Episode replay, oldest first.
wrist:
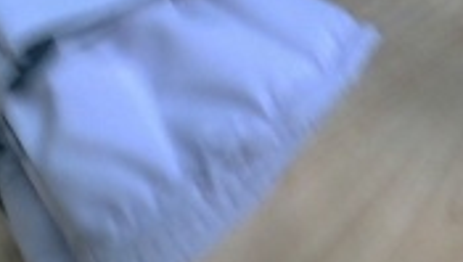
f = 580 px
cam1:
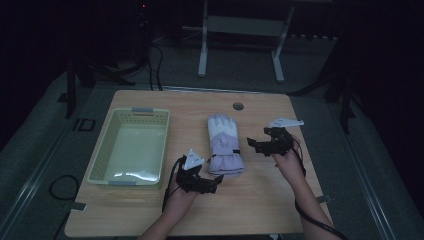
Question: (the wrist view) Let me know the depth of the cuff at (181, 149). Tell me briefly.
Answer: Roughly 13.4 cm from the viewpoint.

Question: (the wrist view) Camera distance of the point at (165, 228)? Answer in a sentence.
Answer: It's 13.2 cm away.

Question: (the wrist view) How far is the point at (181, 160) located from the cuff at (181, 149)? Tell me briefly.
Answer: Straight line: 0.3 cm.

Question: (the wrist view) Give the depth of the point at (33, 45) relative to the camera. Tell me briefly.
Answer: Around 13.7 cm.

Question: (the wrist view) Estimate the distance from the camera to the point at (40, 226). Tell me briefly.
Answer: Around 13.8 cm.

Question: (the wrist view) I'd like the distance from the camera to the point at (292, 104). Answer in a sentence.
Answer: The point at (292, 104) sits about 14.4 cm away.

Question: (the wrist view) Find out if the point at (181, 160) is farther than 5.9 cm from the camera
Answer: yep

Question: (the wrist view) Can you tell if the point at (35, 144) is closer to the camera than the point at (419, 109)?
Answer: yep

